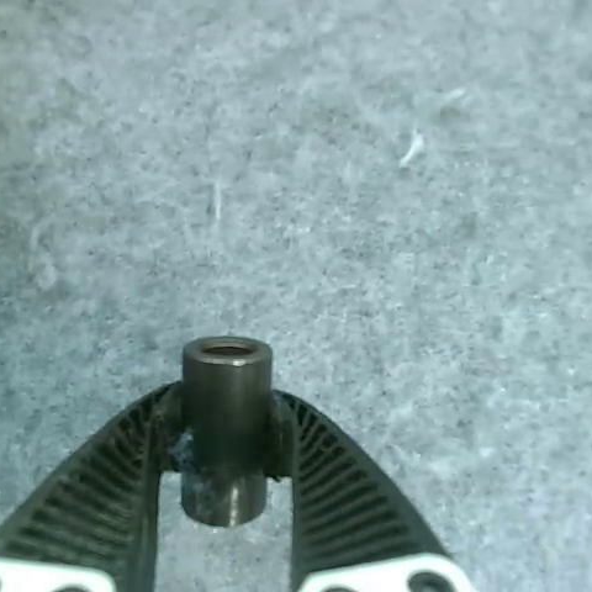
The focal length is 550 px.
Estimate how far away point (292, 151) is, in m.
0.17
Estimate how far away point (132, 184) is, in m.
0.17
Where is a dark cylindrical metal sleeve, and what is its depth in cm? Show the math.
Location: (227, 370)
Opposite edges: (220, 525), (228, 337)
Size in the image = √((228 − 220)² + (525 − 337)²) = 188 px
True size ≈ 3.9 cm
Depth = focal length × true size ÷ size in the image = 550 × 3.9 ÷ 188 = 11.4 cm
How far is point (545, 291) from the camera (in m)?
0.16
